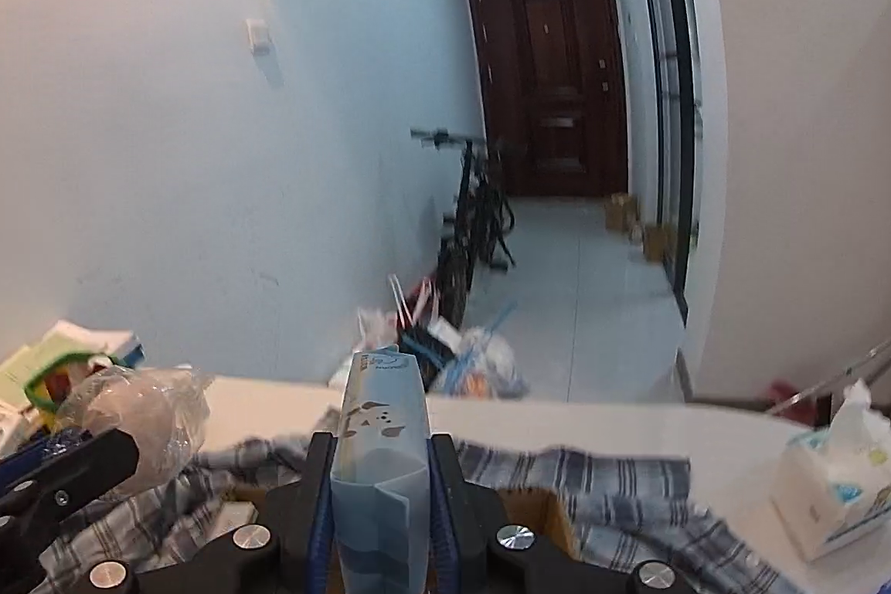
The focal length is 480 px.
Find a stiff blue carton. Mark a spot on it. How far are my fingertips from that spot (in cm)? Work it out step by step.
Where the fingertips would meet: at (378, 456), depth ≈ 12.9 cm
Stiff blue carton: at (381, 490), depth ≈ 9.4 cm
Forward = object depth − fingertip depth = 9.4 − 12.9 = -3.5 cm
Right of the fingertips ≈ 0.0 cm
Down from the fingertips ≈ -0.2 cm
Distance = √(forward² + right² + down²) = √((-3.5)² + 0.0² + (-0.2)²) = 3.5 cm
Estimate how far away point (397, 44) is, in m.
1.979
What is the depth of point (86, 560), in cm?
31.0
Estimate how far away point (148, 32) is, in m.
0.804
